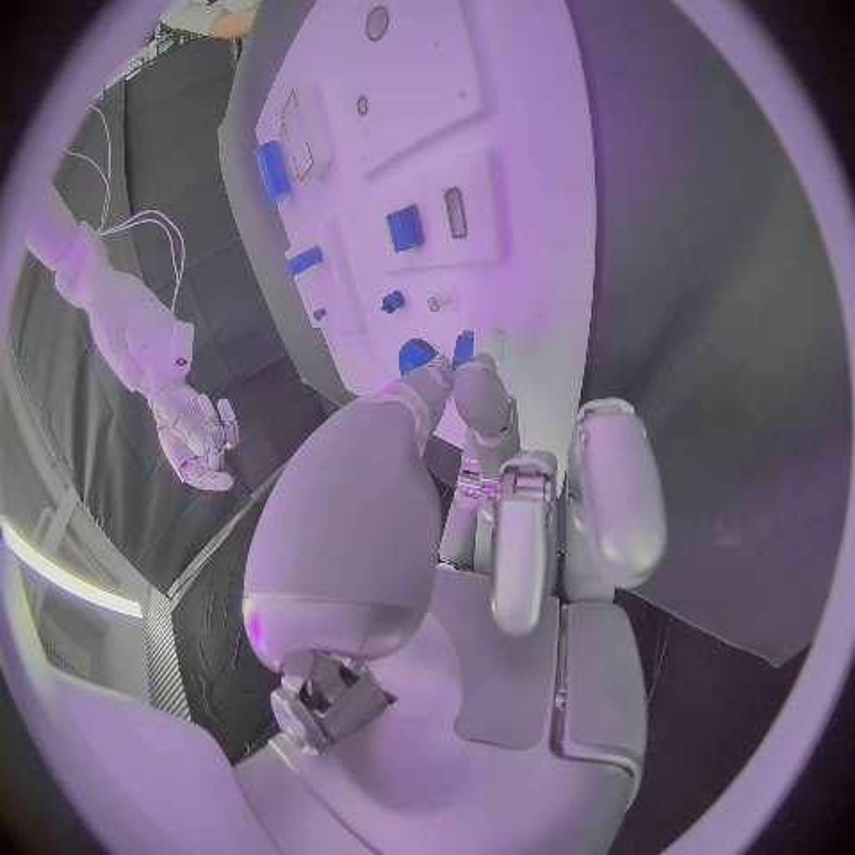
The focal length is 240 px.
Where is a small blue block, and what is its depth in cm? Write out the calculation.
Position in the image: (405, 227)
Endpoints: (401, 211), (410, 247)
Span in the image = √((410 - 401)² + (247 - 211)²) = 37 px
Actual span ≈ 2.1 cm
Distance = focal length × actual span / span in the image = 240 × 2.1 / 37 = 13.6 cm
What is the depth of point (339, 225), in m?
0.199
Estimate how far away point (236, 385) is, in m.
0.890
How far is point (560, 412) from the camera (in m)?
0.156
